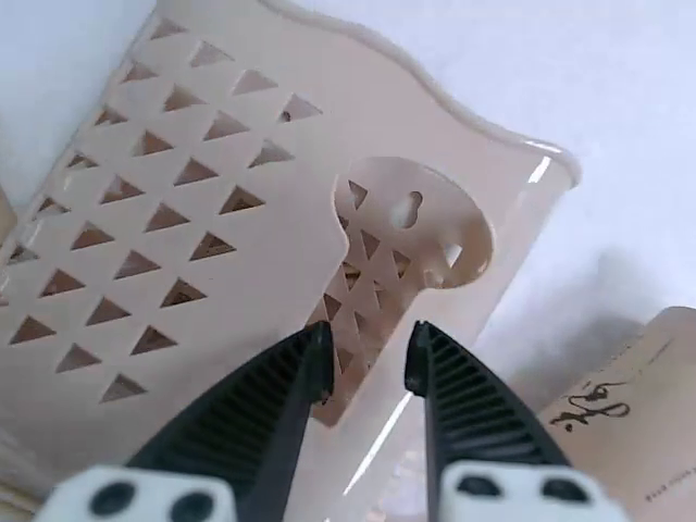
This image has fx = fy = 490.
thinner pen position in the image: No thinner pen in this image
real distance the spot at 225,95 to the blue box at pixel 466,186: No blue box visible
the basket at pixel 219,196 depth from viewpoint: 17 cm
